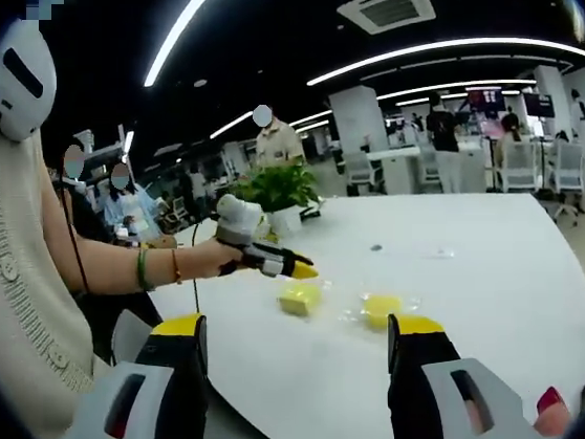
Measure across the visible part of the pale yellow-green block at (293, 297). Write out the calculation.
True span ≈ 9.5 cm
Edge pixels: (279, 295), (319, 302)
Span in the image = √((319 − 279)² + (302 − 295)²) = 41 px
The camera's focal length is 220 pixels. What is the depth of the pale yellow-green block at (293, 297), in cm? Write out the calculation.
Depth = focal length × true span / span in the image = 220 × 9.5 / 41 = 51.0 cm
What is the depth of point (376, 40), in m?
2.742
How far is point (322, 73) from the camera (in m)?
3.776
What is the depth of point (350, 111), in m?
5.361
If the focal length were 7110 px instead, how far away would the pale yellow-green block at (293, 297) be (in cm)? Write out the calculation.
Depth = focal length × true span / span in the image = 7110 × 9.5 / 41 = 1647.4 cm
